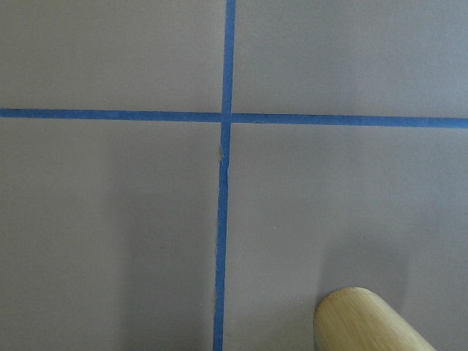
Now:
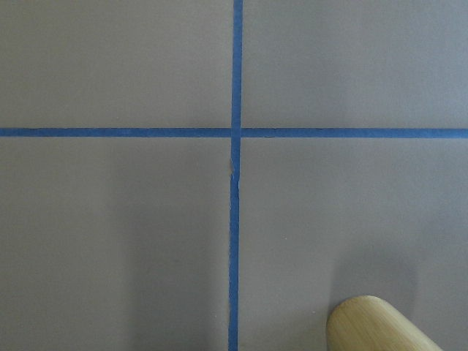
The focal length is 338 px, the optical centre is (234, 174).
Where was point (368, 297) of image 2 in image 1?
[356, 289]
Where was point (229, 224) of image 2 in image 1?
[218, 211]
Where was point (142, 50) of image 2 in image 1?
[131, 29]
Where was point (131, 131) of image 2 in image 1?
[118, 113]
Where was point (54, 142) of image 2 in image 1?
[39, 123]
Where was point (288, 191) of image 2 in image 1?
[278, 179]
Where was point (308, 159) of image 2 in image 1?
[300, 147]
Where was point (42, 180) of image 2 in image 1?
[27, 162]
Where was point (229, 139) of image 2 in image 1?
[219, 124]
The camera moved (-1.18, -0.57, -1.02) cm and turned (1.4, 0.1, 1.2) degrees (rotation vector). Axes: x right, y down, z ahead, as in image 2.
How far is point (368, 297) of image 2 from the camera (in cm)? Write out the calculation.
Match in image 1: (356, 289)
Lens distortion: small
With the camera's turn undone = (356, 289) rotated by (-1.4, -0.1, -1.2) degrees = (359, 296)
Parallax in x = 359 - 368 = -9 px, too small to triangulate
Depth ≈ 34.9 cm
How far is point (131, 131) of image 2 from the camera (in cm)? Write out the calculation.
Match in image 1: (118, 113)
Lens distortion: small
With the camera's turn undone = (118, 113) rotated by (-1.4, -0.1, -1.2) degrees = (117, 124)
Parallax in x = 117 - 131 = -14 px
Pixels from centre = 117 - 234 = -117 px
Depth = (focal length × move right - pixels from centre × move ahead) / parallax = (338 × (-1.18) - (-117) × (-1.02)) / (-14) = (-398.84 - 119.34) / (-14) = -518.18 / (-14) = 37.0 cm
